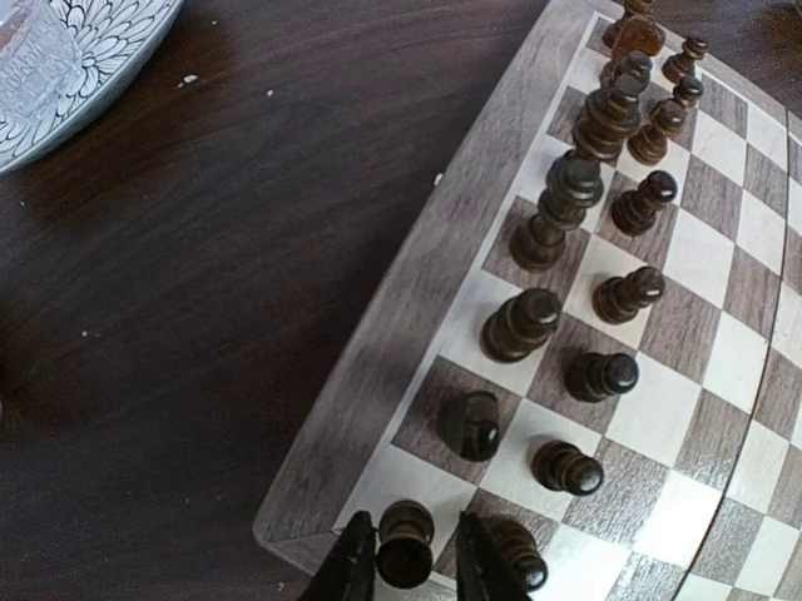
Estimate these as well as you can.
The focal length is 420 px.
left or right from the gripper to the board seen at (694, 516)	right
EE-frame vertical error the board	25 mm down
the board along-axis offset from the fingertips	12 mm
